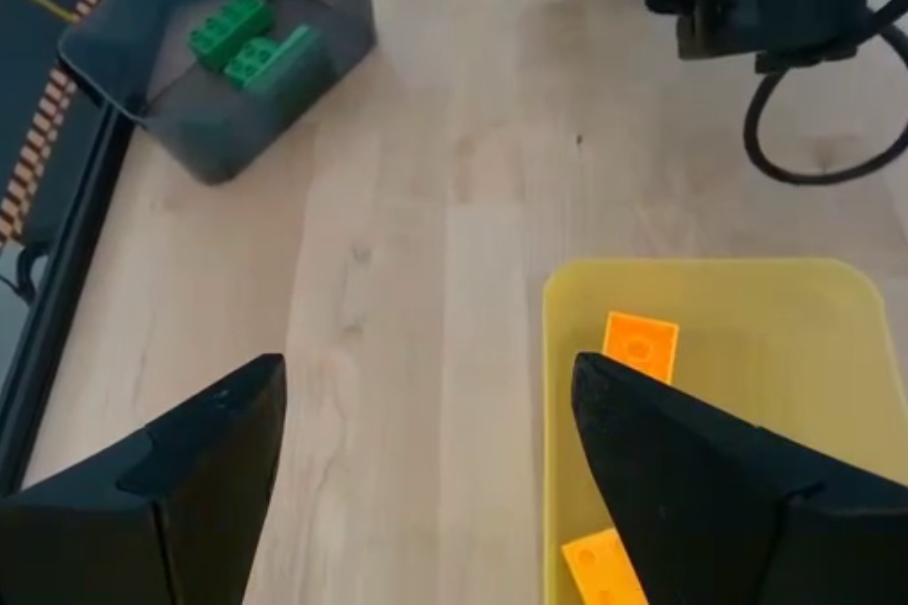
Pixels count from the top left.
What distance is the yellow bin at pixel column 785, row 356 from the camera at? Report lengths in cm.
27 centimetres

need to line the fingers up with the yellow bin at pixel column 785, row 356, which way, left or right?
right

From the wrist camera view, is the green block at pixel column 238, row 24 on the gripper's left side? (yes/no)
yes

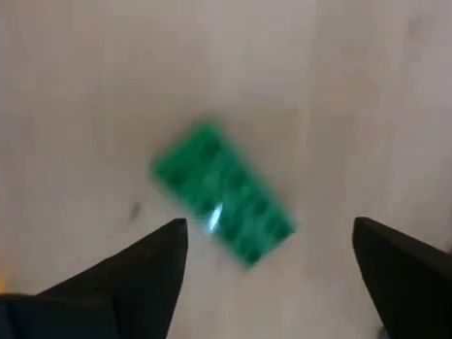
What distance is the green block at pixel column 202, row 170 from the camera at? Report lengths in cm.
12 centimetres

need to line the fingers up with the green block at pixel column 202, row 170, which way, left or right?
left

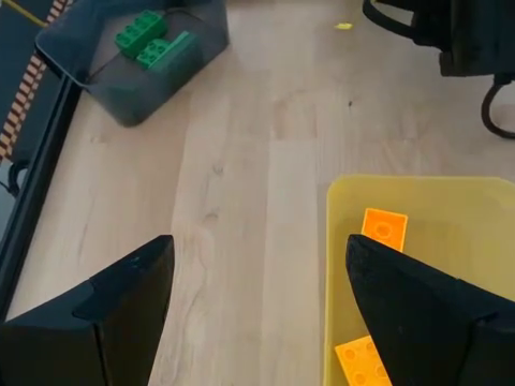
What distance is the green block at pixel column 147, row 28 from the camera at? Report lengths in cm.
43 centimetres

need to line the fingers up with the yellow bin at pixel column 469, row 229, which way, left or right?
right

